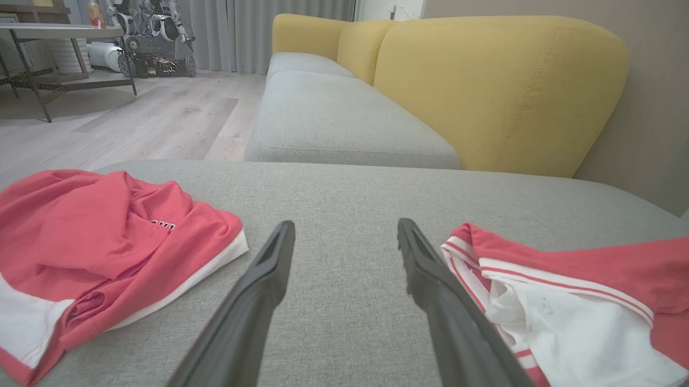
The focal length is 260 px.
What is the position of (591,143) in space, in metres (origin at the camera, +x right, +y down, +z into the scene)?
(0.656, -0.165, 0.673)

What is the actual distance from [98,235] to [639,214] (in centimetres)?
74.7

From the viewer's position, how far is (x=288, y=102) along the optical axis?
2.657ft

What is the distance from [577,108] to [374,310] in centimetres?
71.9

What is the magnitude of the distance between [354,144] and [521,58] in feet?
1.404

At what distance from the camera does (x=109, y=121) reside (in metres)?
1.444

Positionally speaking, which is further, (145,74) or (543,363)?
(145,74)

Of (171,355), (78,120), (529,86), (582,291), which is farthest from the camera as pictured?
(78,120)

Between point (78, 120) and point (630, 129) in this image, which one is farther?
point (78, 120)

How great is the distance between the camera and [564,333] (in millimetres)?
188

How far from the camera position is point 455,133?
0.795 metres

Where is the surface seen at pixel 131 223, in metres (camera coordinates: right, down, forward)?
(-0.185, 0.016, 0.224)

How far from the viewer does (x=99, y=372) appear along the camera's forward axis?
0.155 metres

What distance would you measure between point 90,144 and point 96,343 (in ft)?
4.904

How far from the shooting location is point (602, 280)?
238 mm

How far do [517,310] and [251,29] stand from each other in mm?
3764

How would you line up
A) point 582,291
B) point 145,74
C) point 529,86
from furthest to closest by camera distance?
point 145,74, point 529,86, point 582,291

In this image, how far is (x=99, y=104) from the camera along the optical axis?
5.514 feet

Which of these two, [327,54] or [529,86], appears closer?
[529,86]

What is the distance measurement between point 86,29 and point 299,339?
2.116m

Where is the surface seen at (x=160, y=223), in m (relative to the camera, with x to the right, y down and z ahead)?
(-0.166, 0.017, 0.234)

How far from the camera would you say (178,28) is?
255.8 cm

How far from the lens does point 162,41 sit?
250.3 cm
